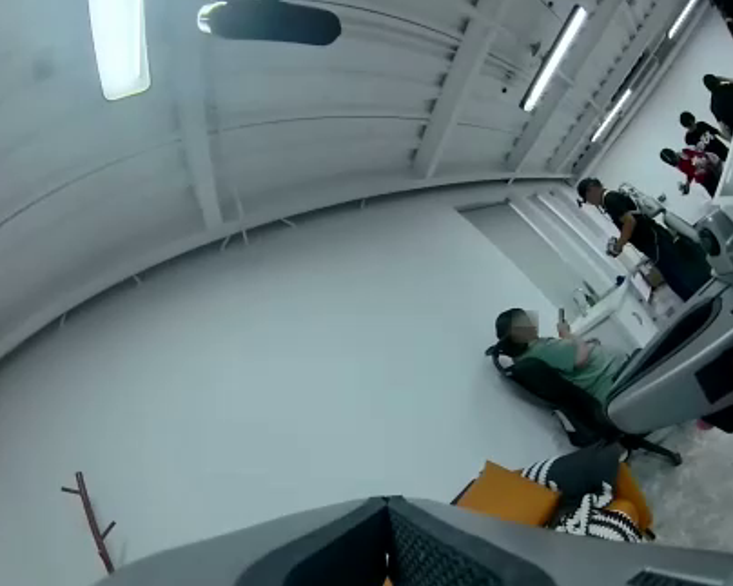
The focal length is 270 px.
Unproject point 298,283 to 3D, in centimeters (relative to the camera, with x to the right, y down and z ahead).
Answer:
(-44.1, -6.6, 179.3)

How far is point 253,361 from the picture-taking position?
1.38 metres

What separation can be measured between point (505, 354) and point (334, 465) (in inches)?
44.35

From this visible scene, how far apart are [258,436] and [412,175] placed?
2.57 metres

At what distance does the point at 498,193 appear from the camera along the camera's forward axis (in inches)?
137.82

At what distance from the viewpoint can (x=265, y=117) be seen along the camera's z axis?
164.3 centimetres

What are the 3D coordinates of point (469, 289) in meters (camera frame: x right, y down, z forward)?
(0.781, -0.047, 2.042)

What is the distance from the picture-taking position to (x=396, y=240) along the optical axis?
2.27m

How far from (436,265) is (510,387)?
3.539ft

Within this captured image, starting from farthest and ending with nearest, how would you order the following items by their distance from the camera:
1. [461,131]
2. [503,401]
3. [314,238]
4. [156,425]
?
[461,131], [314,238], [503,401], [156,425]

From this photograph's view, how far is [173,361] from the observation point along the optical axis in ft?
4.25

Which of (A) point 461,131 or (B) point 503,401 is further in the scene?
(A) point 461,131

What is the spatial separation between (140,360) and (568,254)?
14.251 ft

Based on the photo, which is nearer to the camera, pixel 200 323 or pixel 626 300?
pixel 200 323

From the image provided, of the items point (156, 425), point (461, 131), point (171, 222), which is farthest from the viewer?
point (461, 131)

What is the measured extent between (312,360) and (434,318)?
2.765 ft

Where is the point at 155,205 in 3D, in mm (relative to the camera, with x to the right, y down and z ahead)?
(-1313, -606, 1536)

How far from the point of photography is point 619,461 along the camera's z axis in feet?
2.06

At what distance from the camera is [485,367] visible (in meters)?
1.59

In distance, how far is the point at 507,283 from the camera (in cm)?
218.8

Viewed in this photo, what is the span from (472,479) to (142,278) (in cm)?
239.5

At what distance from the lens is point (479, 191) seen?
3.31 metres

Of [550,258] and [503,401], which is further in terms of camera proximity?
[550,258]
